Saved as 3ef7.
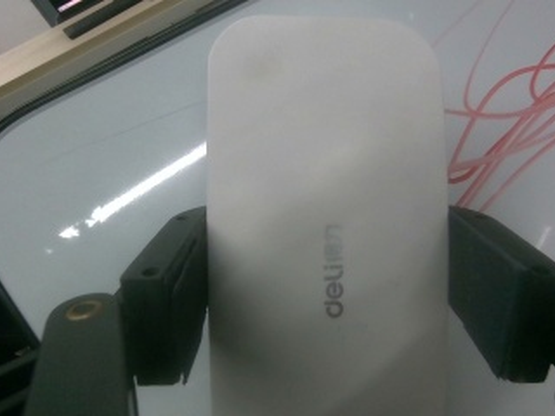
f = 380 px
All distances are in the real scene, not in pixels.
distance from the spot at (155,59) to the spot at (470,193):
0.11 m.
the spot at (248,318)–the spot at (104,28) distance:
1.32 m.
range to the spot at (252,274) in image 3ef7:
0.09 m.
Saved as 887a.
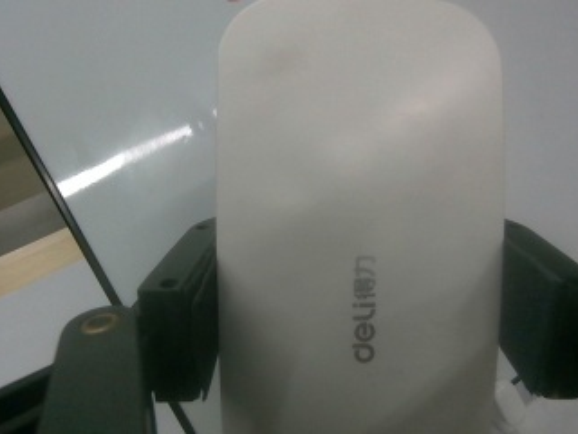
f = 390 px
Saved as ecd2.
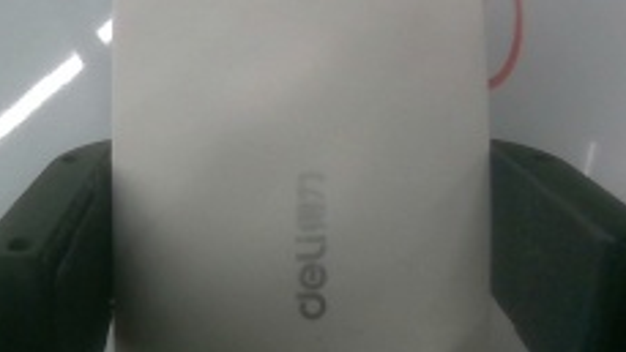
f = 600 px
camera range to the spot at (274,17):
0.10 m.
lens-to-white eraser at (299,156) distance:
0.10 m.
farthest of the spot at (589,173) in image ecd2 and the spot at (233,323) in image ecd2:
The spot at (589,173) in image ecd2.
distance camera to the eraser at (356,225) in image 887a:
0.08 m.
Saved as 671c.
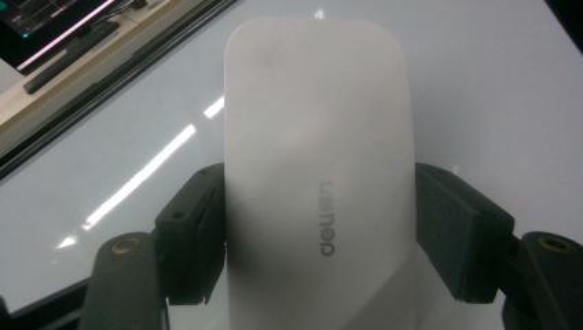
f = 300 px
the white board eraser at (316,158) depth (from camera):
0.10 m.
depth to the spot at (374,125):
0.10 m.
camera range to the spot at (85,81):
1.06 m.
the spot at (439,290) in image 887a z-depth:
0.08 m.
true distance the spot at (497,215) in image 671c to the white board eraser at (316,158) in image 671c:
0.05 m.
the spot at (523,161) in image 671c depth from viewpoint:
0.29 m.
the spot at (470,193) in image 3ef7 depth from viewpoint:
0.13 m.
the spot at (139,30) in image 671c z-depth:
1.12 m.
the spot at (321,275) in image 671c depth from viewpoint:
0.09 m.
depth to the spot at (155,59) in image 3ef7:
0.12 m.
